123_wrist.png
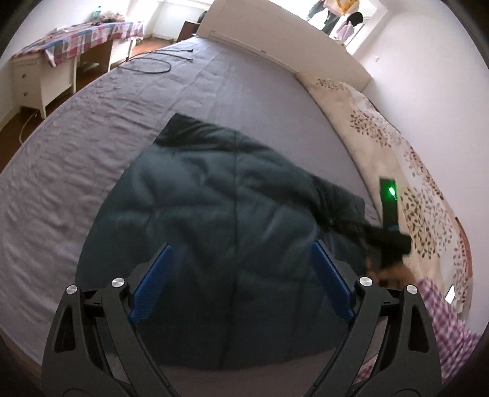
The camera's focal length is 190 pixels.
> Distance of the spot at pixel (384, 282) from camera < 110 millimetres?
No
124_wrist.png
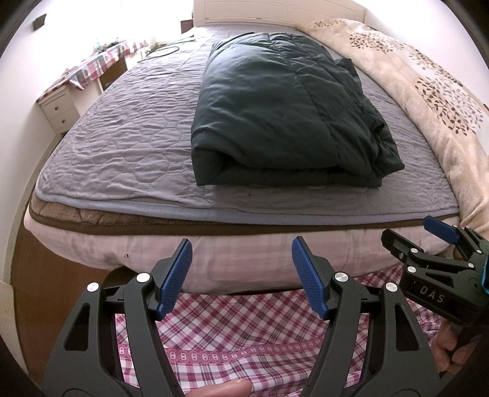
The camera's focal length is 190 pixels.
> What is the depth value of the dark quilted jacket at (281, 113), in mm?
166
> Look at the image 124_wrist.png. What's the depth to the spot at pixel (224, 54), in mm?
217
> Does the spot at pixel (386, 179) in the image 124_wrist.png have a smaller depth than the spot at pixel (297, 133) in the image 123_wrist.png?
Yes
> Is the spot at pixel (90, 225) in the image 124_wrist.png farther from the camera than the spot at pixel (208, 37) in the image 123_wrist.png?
No
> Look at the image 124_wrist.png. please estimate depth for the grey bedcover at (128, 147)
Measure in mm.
250
